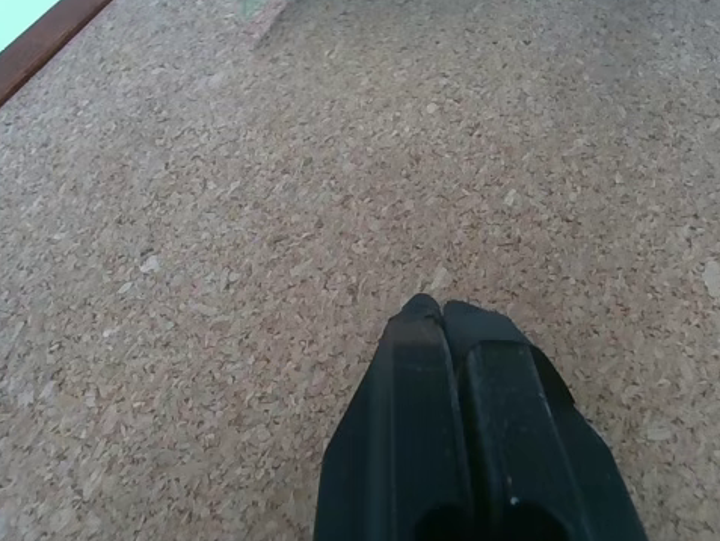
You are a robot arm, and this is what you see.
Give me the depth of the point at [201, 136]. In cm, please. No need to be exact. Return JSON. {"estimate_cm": 15}
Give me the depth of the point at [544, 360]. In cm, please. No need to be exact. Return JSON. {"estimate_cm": 8}
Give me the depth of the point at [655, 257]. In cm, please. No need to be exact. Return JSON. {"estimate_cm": 11}
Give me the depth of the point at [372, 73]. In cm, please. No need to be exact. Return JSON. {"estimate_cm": 16}
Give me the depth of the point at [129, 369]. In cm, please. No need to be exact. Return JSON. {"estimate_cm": 11}
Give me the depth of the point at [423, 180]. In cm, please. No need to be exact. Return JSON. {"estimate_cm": 13}
